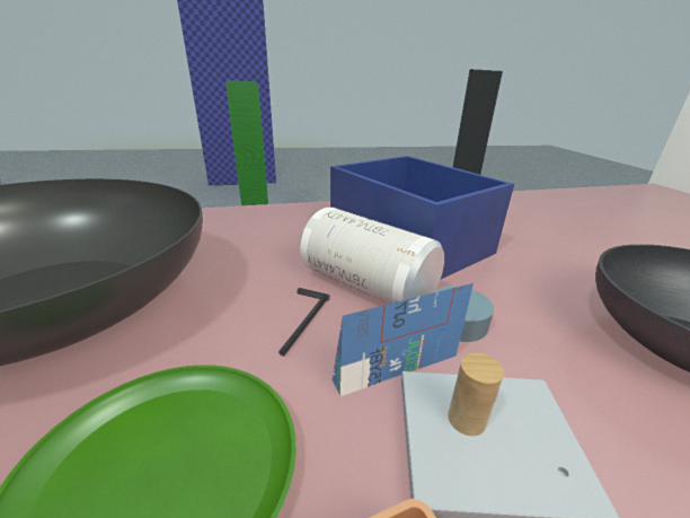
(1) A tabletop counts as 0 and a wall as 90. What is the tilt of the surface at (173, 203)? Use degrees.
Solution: about 72 deg
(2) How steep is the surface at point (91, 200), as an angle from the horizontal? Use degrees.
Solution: about 65 deg
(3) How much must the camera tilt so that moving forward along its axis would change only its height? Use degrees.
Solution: about 62 deg
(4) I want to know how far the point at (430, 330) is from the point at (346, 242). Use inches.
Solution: about 4.3 inches
